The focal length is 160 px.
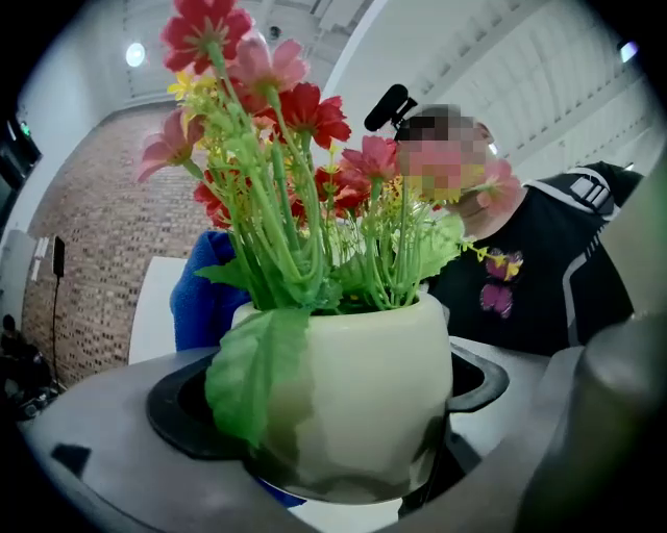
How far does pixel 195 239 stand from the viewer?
1248mm

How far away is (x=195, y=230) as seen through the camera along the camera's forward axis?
1.270 metres

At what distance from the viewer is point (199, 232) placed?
50.59 inches

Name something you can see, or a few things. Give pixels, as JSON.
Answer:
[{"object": "drooping leaf", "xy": [255, 374]}, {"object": "flower pot", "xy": [361, 395]}]
